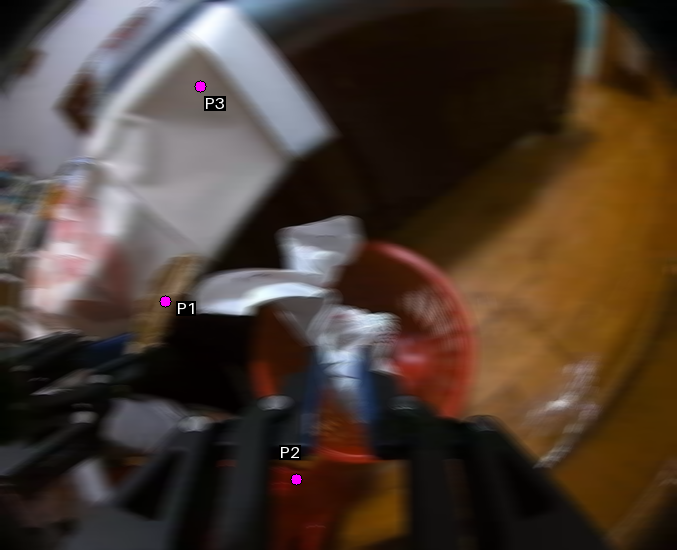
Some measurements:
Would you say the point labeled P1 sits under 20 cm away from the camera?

yes

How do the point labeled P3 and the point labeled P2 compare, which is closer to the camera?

the point labeled P3

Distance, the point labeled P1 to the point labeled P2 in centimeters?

about 44.8 cm

